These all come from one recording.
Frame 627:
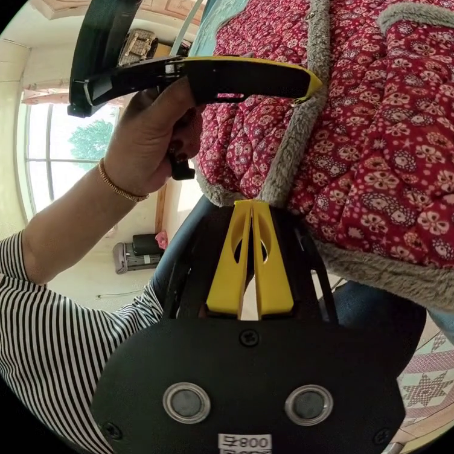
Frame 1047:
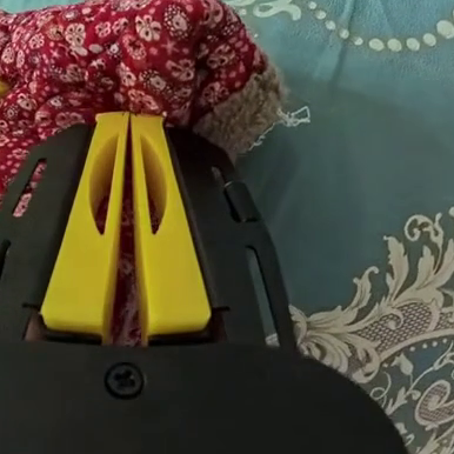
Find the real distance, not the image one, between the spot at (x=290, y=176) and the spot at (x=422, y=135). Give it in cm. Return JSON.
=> {"estimate_cm": 10.7}
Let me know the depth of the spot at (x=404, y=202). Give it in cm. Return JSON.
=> {"estimate_cm": 23.5}
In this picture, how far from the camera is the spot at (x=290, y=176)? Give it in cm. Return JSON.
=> {"estimate_cm": 25.0}
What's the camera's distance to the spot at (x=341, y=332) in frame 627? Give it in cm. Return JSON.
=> {"estimate_cm": 4.3}
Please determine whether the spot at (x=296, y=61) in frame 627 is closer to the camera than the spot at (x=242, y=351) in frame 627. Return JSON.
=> {"estimate": false}
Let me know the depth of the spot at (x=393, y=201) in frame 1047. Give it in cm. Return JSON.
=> {"estimate_cm": 23.6}
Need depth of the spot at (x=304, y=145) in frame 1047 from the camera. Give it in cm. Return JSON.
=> {"estimate_cm": 24.7}
